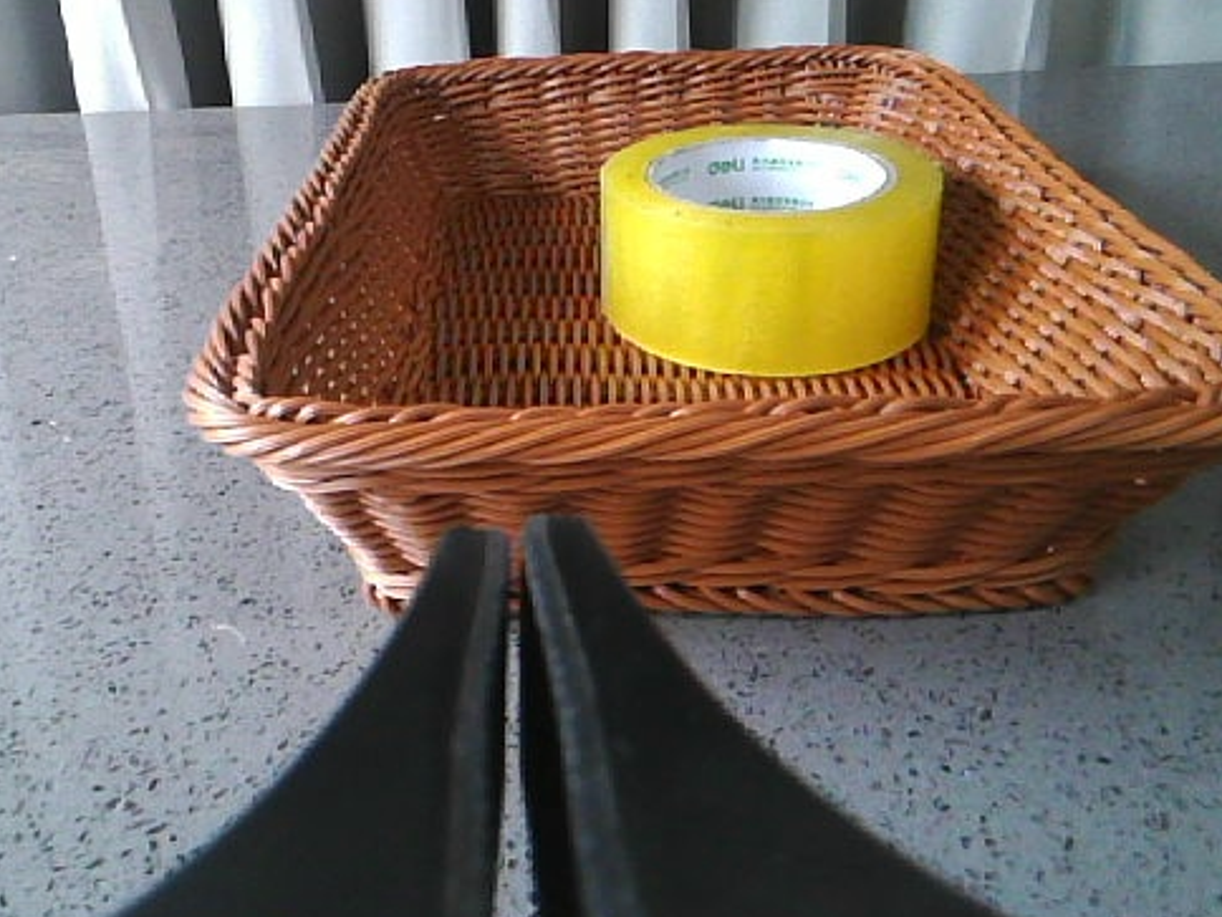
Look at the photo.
What's the camera's distance to the brown wicker basket, in centimeters? 40.0 centimetres.
Judging by the image, how wide do you think the tape is, in centimeters? 10.5 centimetres.
What distance is the tape from the camera at, in centimeters? 36.1 centimetres.
